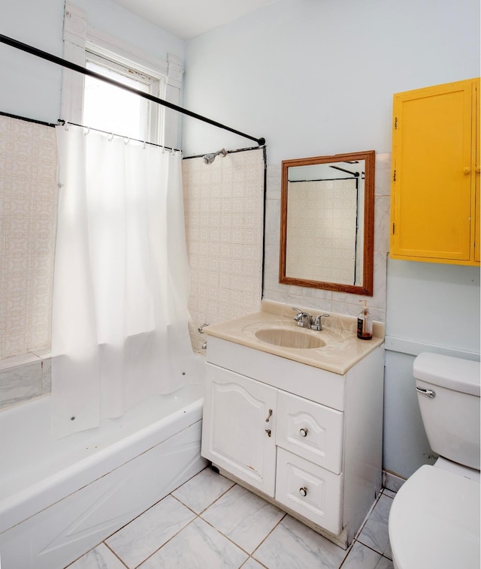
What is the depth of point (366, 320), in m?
1.690
